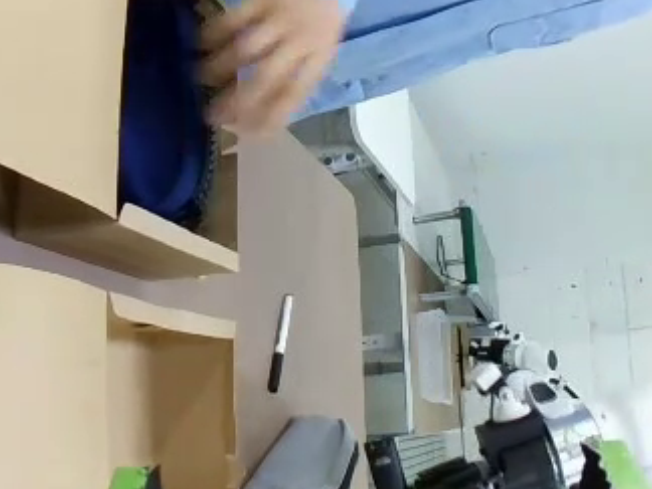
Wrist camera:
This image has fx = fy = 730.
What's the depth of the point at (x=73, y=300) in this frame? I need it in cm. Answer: The range from the camera to the point at (x=73, y=300) is 39.1 centimetres.
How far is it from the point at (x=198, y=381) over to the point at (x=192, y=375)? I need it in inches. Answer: The actual distance between the point at (x=198, y=381) and the point at (x=192, y=375) is close to 0.3 inches.
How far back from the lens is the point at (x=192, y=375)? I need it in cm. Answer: The range from the camera to the point at (x=192, y=375) is 59.9 centimetres.
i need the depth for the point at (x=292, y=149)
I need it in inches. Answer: The depth of the point at (x=292, y=149) is 39.8 inches.
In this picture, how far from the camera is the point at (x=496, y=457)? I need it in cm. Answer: From the lens, the point at (x=496, y=457) is about 68.6 centimetres away.
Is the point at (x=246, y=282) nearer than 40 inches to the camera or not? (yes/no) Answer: yes
